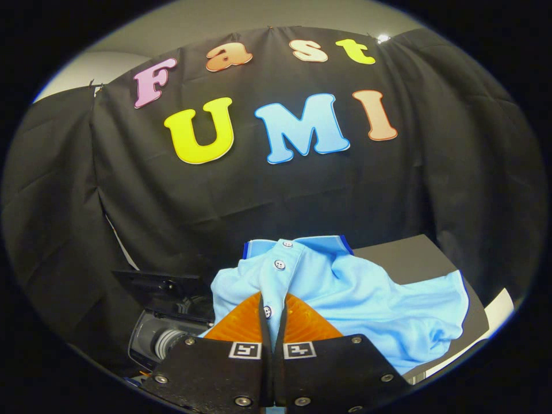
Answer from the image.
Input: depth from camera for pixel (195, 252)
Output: ~86.9 centimeters.
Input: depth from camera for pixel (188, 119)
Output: ~69.1 centimeters.
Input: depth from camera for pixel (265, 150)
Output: ~76.8 centimeters.
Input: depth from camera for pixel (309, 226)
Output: ~87.1 centimeters.
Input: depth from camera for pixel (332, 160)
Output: ~75.0 centimeters.
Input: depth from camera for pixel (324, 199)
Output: ~81.9 centimeters.
